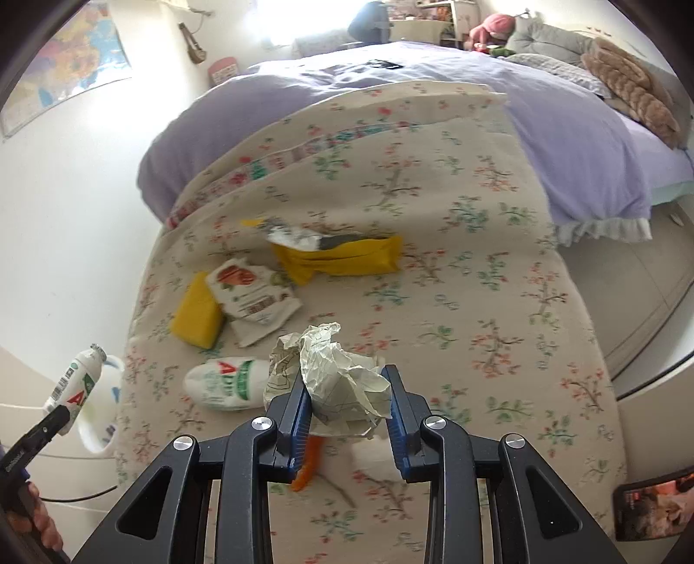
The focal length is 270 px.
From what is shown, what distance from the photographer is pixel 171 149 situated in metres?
0.229

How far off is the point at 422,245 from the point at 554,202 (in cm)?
25.3

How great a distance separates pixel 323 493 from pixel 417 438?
0.162 meters

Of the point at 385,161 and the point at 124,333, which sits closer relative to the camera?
the point at 385,161

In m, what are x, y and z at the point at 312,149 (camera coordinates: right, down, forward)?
(-0.035, -0.147, 0.221)

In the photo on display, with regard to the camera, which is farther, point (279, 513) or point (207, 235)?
point (207, 235)

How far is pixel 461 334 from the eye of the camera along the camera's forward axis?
0.747 feet

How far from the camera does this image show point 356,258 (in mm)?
241

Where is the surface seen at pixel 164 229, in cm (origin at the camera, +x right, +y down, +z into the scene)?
(-25.1, -10.3, 29.1)

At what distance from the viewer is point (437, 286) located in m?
0.258

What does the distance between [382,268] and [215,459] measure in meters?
0.226

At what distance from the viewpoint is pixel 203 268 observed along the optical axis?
31.5cm

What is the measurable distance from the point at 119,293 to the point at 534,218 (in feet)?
3.545

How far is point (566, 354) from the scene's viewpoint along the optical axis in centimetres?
18.9

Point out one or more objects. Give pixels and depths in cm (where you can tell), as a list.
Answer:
- wall map (70, 73)
- cream floral-print cloth (456, 303): 24.5 cm
- lilac duvet (564, 143)
- torn yellow foil wrapper (338, 256): 24.1 cm
- yellow sponge block (198, 316): 26.0 cm

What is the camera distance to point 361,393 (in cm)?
9.1

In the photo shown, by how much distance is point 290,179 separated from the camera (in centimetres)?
23.0

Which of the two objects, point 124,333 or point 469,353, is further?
point 124,333
